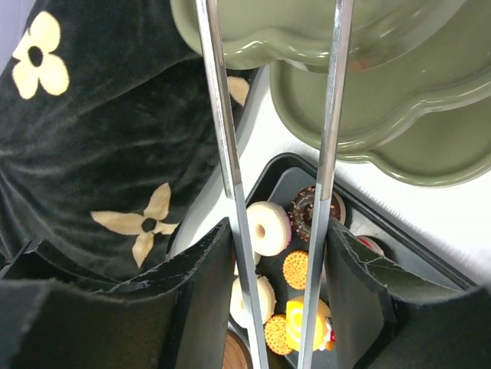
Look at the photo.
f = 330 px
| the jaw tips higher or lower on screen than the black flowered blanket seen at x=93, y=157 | lower |
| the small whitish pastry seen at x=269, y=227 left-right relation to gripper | left |
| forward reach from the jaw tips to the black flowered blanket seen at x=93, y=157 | 199 mm |
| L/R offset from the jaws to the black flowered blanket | left 229 mm |
